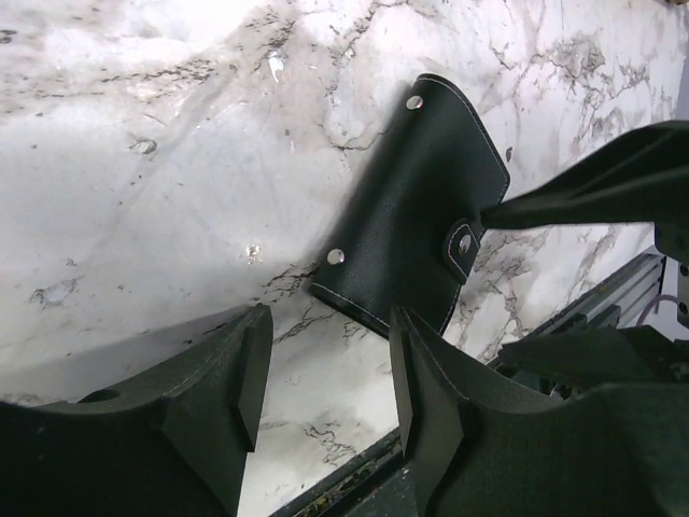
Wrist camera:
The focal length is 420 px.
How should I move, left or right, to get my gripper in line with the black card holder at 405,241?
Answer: Confirmed: right.
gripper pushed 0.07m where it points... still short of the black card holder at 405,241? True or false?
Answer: False.
